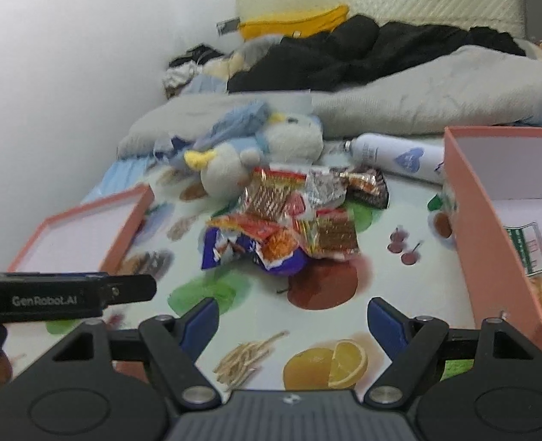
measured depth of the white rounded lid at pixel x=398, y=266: not in this picture
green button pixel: no green button in view
pink box pixel: x=482, y=235
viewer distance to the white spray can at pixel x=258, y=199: can't see any white spray can
